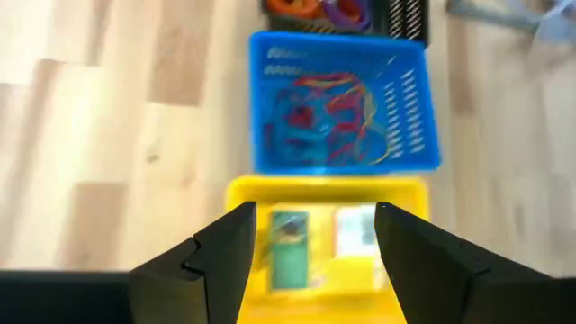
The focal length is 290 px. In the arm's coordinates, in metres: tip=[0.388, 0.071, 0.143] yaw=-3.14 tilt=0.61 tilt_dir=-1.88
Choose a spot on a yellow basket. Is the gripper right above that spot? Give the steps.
Yellow basket: pixel (340, 305)
Where the gripper would land: (266, 220)
Gap right in the image: about 0.062 m
Gap up in the image: about -0.067 m
Image right, in the arm's axes = (cos(yaw), sin(yaw)) = (cos(-3.14), sin(-3.14)) = (-1.000, -0.002)
Image up, in the arm's axes = (-sin(yaw), cos(yaw)) = (0.002, -1.000)
Move = gap right * image right + gap up * image up = 0.062 * (-1.000, -0.002) + (-0.067) * (0.002, -1.000) = (-0.062, 0.067) m
New position = tip + move = (0.388, 0.071) + (-0.062, 0.067) = (0.326, 0.138) m
Distance to move = sqrt((-0.062)^2 + 0.067^2) = 0.091 m
Lined up (within 0.02 m)? 0.091 >= 0.02, so no
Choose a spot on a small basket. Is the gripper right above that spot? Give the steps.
Small basket: pixel (399, 17)
Where the gripper would land: (266, 220)
Gap right in the image: about 0.133 m
Gap up in the image: about 0.206 m
Image right, in the arm's axes = (cos(yaw), sin(yaw)) = (cos(-3.14), sin(-3.14)) = (-1.000, -0.002)
Image up, in the arm's axes = (-sin(yaw), cos(yaw)) = (0.002, -1.000)
Move = gap right * image right + gap up * image up = 0.133 * (-1.000, -0.002) + 0.206 * (0.002, -1.000) = (-0.133, -0.206) m
New position = tip + move = (0.388, 0.071) + (-0.133, -0.206) = (0.255, -0.135) m
Distance to move = sqrt((-0.133)^2 + (-0.206)^2) = 0.245 m
Lined up (within 0.02 m)? 0.245 >= 0.02, so no
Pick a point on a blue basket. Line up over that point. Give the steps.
Blue basket: pixel (292, 58)
Where the gripper would land: (266, 220)
Gap right in the image: about 0.018 m
Gap up in the image: about 0.138 m
Image right, in the arm's axes = (cos(yaw), sin(yaw)) = (cos(-3.14), sin(-3.14)) = (-1.000, -0.002)
Image up, in the arm's axes = (-sin(yaw), cos(yaw)) = (0.002, -1.000)
Move = gap right * image right + gap up * image up = 0.018 * (-1.000, -0.002) + 0.138 * (0.002, -1.000) = (-0.018, -0.138) m
New position = tip + move = (0.388, 0.071) + (-0.018, -0.138) = (0.370, -0.067) m
Distance to move = sqrt((-0.018)^2 + (-0.138)^2) = 0.139 m
Already lined up (within 0.02 m)? 0.139 >= 0.02, so no
